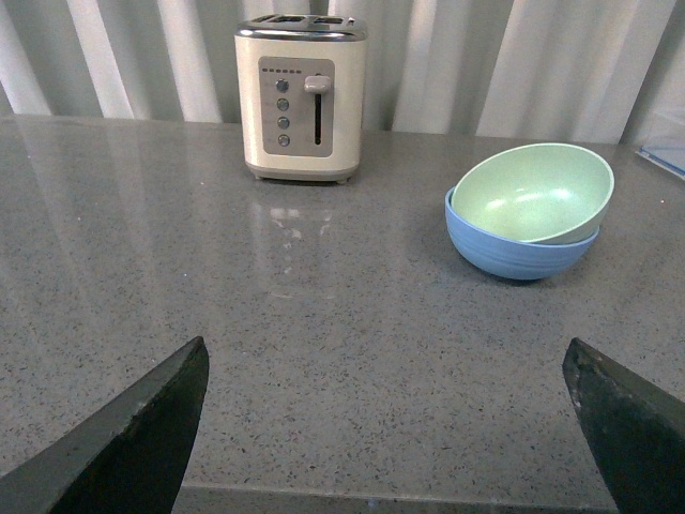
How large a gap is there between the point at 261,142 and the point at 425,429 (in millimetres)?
388

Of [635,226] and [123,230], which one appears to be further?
[635,226]

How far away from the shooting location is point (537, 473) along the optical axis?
23.4 centimetres

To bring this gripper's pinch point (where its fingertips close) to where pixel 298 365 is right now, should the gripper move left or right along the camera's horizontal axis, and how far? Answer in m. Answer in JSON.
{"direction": "left", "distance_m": 0.039}

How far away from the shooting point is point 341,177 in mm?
549

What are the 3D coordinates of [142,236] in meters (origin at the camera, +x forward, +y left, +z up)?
(0.440, 0.206, 0.028)

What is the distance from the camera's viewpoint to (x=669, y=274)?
41.3cm

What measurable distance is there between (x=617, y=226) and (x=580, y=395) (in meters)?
0.494

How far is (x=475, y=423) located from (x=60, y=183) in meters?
0.570

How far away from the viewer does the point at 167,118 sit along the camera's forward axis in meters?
0.818

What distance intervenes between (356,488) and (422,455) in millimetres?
43

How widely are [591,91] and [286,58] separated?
0.572 meters

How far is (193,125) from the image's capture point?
0.793m

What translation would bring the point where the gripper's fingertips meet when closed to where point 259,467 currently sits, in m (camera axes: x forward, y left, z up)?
(0.131, 0.054, -0.091)

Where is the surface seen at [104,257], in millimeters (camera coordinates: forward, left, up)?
(402, 225, 5)

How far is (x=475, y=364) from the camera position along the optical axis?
11.91 inches

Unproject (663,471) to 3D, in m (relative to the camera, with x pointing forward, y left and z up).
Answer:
(0.074, -0.056, -0.036)

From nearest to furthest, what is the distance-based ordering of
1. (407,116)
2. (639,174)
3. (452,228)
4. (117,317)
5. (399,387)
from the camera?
(399,387) < (117,317) < (452,228) < (639,174) < (407,116)

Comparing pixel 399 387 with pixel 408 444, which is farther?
pixel 399 387

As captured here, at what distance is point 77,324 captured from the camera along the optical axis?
0.322m

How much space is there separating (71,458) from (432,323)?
0.297 meters

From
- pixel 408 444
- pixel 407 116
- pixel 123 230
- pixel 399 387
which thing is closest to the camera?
pixel 408 444

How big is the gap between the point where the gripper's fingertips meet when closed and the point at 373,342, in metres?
0.220

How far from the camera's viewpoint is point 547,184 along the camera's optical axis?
1.389ft

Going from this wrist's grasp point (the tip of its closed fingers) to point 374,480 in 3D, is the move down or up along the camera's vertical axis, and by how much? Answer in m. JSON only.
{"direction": "down", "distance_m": 0.096}

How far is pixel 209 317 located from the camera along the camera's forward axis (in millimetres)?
336

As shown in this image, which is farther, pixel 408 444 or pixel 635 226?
pixel 635 226
